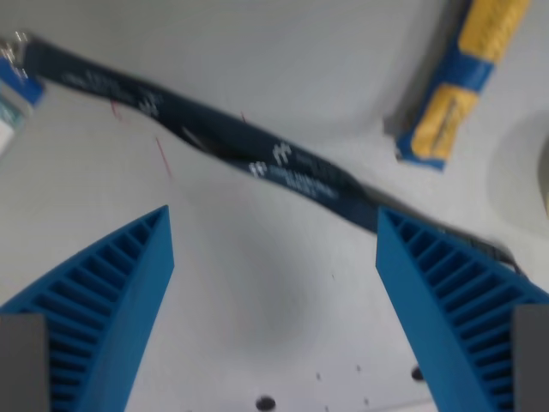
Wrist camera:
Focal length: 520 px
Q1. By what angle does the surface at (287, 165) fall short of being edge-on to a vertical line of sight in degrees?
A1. 81

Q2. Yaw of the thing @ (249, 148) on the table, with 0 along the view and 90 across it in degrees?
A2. 66

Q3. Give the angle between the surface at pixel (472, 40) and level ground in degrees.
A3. 31

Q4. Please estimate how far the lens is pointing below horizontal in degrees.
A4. 69

